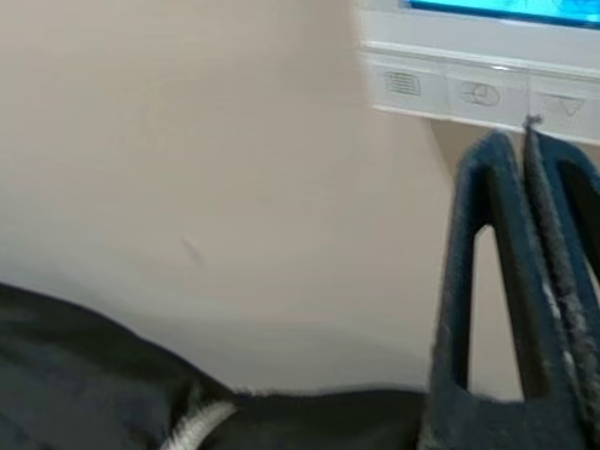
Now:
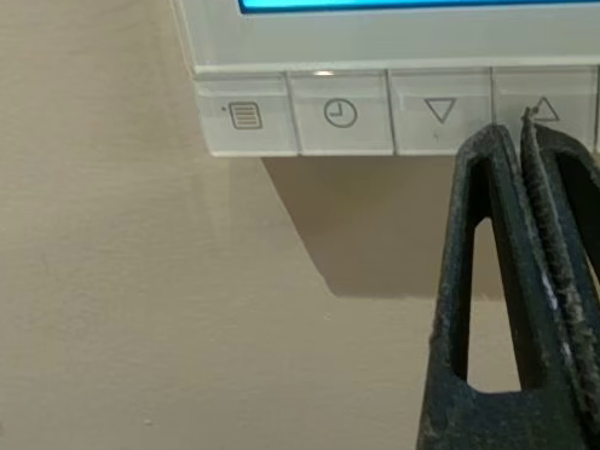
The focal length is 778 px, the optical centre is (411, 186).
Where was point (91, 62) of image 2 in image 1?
[290, 6]
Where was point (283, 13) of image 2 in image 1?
[441, 11]
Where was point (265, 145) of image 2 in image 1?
[419, 108]
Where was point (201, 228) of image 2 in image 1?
[367, 145]
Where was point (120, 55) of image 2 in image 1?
[313, 4]
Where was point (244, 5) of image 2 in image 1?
out of view
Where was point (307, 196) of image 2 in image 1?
[456, 136]
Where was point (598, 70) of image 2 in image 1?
out of view
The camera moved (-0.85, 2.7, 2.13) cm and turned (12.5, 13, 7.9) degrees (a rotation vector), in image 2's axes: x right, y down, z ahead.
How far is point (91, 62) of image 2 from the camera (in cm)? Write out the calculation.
Match in image 1: (290, 6)
Lens distortion: small
Corrected for the turn = (290, 6) rotated by (-12.5, -13, -7.9) degrees = (91, 205)
Parallax in y = 205 - 62 = 143 px
Pixels from centre = 205 - 186 = 19 px
Depth = (focal length * move down - pixels from centre * move ahead) / parallax = (778 * 2.7 - 19 * 2.13) / 143 = (2100.6 - 40.47) / 143 = 2060.13 / 143 = 14.4 cm
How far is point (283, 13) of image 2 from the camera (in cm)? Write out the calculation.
Match in image 1: (441, 11)
Lens distortion: small
Corrected for the turn = (441, 11) rotated by (-12.5, -13, -7.9) degrees = (251, 192)
Parallax in y = 192 - 13 = 179 px
Pixels from centre = 192 - 186 = 6 px
Depth = (focal length * move down - pixels from centre * move ahead) / parallax = (778 * 2.7 - 6 * 2.13) / 179 = (2100.6 - 12.78) / 179 = 2087.82 / 179 = 11.7 cm
